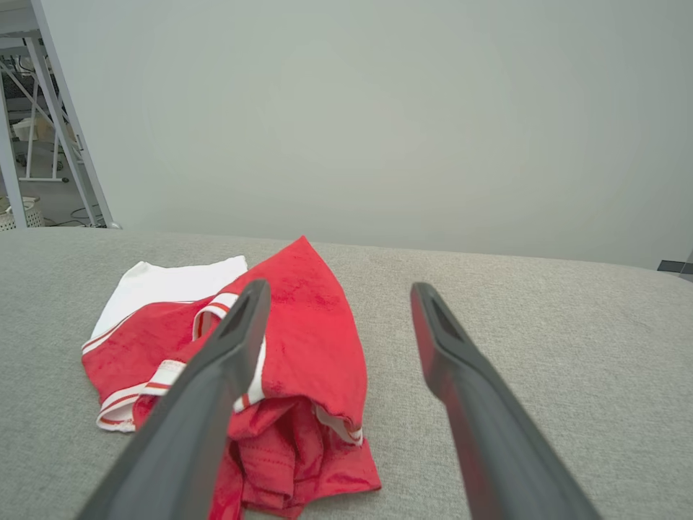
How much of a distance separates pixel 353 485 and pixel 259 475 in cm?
5.0

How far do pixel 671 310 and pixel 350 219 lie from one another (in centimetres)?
47.0

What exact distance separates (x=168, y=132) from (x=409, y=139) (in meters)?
0.47

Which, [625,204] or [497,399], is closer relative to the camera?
[497,399]

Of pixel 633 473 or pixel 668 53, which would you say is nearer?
pixel 633 473

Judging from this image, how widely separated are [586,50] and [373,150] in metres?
0.32

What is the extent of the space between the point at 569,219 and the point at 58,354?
694 mm

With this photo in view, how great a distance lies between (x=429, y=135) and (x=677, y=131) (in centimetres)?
33.8

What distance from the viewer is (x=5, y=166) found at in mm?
1004

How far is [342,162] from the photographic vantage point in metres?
0.63

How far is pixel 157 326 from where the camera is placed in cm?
27.4

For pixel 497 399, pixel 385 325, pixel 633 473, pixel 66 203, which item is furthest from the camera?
pixel 66 203

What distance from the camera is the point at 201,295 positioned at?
337mm

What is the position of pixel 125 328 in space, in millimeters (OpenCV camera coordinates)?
(-177, 55, 272)

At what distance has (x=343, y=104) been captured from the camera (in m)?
0.58

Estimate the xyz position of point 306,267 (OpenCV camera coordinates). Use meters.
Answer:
(-0.027, 0.005, 0.237)

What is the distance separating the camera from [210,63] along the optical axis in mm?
598

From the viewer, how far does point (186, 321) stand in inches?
11.06

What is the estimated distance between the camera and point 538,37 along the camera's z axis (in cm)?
48.1

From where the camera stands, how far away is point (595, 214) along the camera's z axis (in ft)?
1.89

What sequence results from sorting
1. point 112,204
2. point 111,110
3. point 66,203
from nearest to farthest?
point 111,110 < point 112,204 < point 66,203

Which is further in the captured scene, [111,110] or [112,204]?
[112,204]

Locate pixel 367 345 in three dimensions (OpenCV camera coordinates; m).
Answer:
(0.017, 0.071, 0.292)
